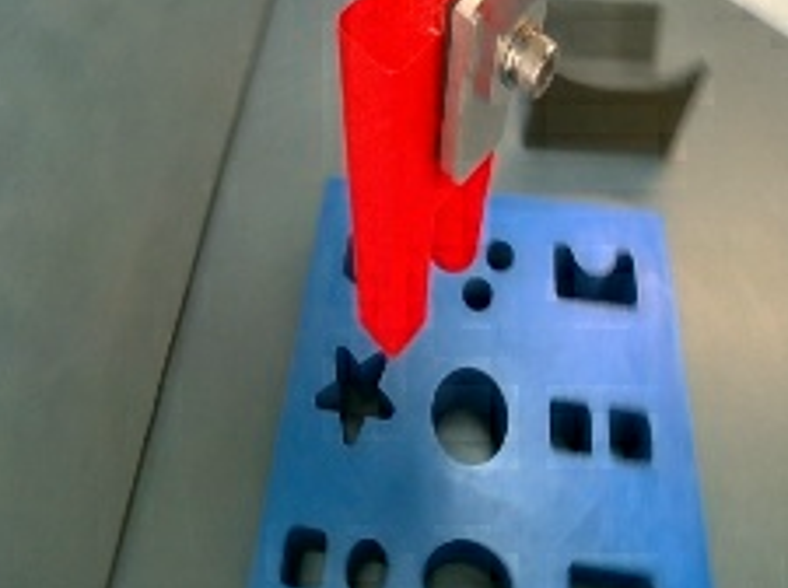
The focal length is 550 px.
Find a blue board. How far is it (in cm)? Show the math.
Pixel: (520, 484)
Edge pixels: (281, 423), (688, 423)
Span in the image = 688 - 281 = 407 px
Actual span ≈ 22.7 cm
Distance = focal length · actual span / span in the image = 550 · 22.7 / 407 = 30.7 cm
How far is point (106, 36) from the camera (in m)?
0.396
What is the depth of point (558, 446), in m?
0.328
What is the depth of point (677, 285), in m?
0.393
